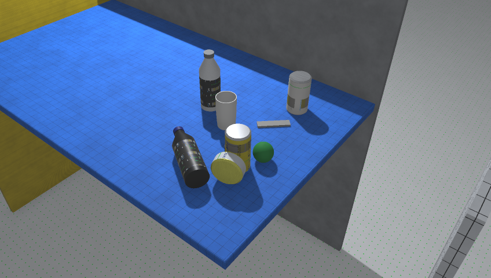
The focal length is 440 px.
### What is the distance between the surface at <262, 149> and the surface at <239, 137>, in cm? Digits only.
9.9

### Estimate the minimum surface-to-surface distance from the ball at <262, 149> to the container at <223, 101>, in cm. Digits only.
12.6

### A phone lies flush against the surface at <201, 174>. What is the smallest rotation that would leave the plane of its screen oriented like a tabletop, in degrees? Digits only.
90

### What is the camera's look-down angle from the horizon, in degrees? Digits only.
40

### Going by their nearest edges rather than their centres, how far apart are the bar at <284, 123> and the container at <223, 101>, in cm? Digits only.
6.3

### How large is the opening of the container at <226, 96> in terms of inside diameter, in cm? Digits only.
5.7

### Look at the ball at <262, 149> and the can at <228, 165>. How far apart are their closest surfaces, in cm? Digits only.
6.0

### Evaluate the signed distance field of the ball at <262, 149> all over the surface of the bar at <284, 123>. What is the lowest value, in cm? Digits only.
11.2

